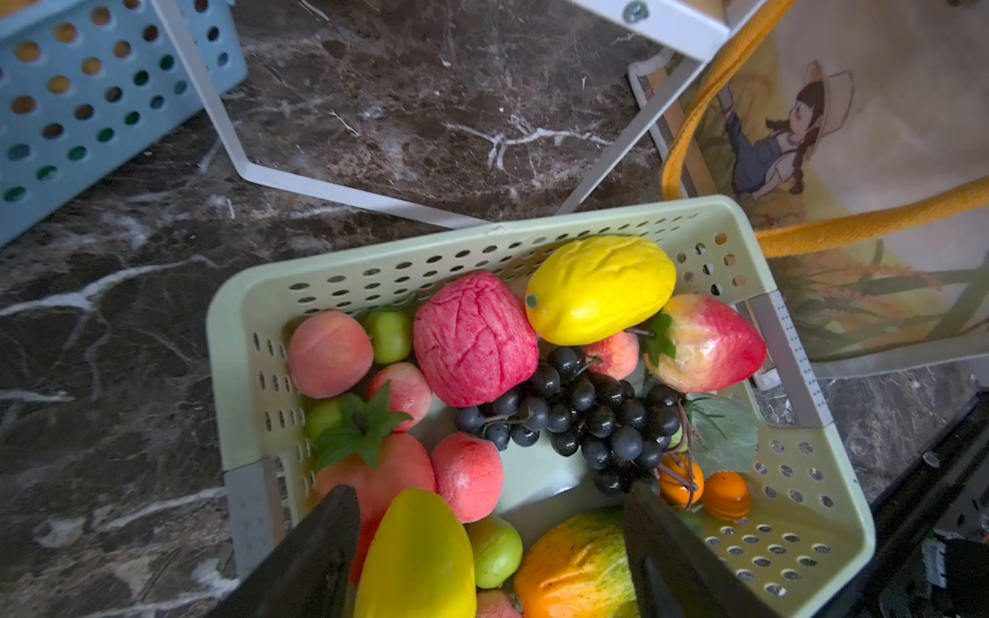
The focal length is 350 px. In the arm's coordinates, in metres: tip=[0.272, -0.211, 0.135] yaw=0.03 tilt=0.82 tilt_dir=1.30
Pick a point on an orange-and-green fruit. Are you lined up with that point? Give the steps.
Orange-and-green fruit: at (575, 576)
Where the gripper would land if it went straight down: (435, 474)
Offset right in the image ≈ 0.072 m
Offset up in the image ≈ -0.046 m
Image right, in the arm's axes = (cos(yaw), sin(yaw)) = (cos(0.03), sin(0.03)) = (1.000, 0.030)
Image up, in the arm's axes = (-sin(yaw), cos(yaw)) = (-0.030, 1.000)
Move = offset right · image right + offset up · image up = 0.072 · (1.000, 0.030) + (-0.046) · (-0.030, 1.000) = (0.073, -0.044) m
New position = tip + move = (0.272, -0.211) + (0.073, -0.044) = (0.345, -0.255) m
Length of the move = √(0.073² + (-0.044)²) = 0.085 m
Lined up (within 0.02 m)? 0.085 ≥ 0.02, so no
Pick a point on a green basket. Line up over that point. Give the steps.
Green basket: at (801, 544)
Where the gripper would land if it went straight down: (435, 474)
Offset right in the image ≈ 0.217 m
Offset up in the image ≈ -0.044 m
Image right, in the arm's axes = (cos(yaw), sin(yaw)) = (cos(0.03), sin(0.03)) = (1.000, 0.030)
Image up, in the arm's axes = (-sin(yaw), cos(yaw)) = (-0.030, 1.000)
Move = offset right · image right + offset up · image up = 0.217 · (1.000, 0.030) + (-0.044) · (-0.030, 1.000) = (0.218, -0.037) m
New position = tip + move = (0.272, -0.211) + (0.218, -0.037) = (0.490, -0.248) m
Length of the move = √(0.218² + (-0.037)²) = 0.221 m
Lined up to begin with (within 0.02 m)? 0.221 ≥ 0.02, so no
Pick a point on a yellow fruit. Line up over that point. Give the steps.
Yellow fruit: at (602, 284)
Where the gripper would land if it went straight down: (435, 474)
Offset right in the image ≈ 0.066 m
Offset up in the image ≈ 0.080 m
Image right, in the arm's axes = (cos(yaw), sin(yaw)) = (cos(0.03), sin(0.03)) = (1.000, 0.030)
Image up, in the arm's axes = (-sin(yaw), cos(yaw)) = (-0.030, 1.000)
Move = offset right · image right + offset up · image up = 0.066 · (1.000, 0.030) + 0.080 · (-0.030, 1.000) = (0.064, 0.082) m
New position = tip + move = (0.272, -0.211) + (0.064, 0.082) = (0.336, -0.129) m
Length of the move = √(0.064² + 0.082²) = 0.104 m
Lined up to begin with (within 0.02 m)? 0.104 ≥ 0.02, so no
